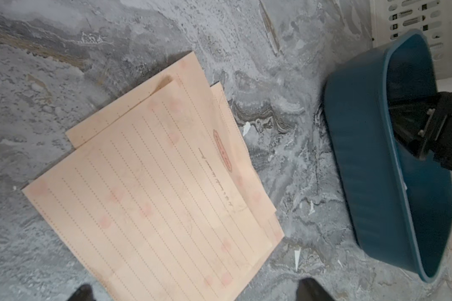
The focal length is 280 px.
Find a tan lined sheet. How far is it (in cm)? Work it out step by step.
Pixel: (141, 201)
Edges: (99, 280), (229, 174)
Size in the image = sqrt((229 - 99)**2 + (280 - 174)**2) = 168 px
True size ~ 10.8 cm
Depth = focal length * true size / size in the image = 280 * 10.8 / 168 = 18.0 cm
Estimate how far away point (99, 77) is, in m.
0.165
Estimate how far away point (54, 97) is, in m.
0.150
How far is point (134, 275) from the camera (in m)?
0.171
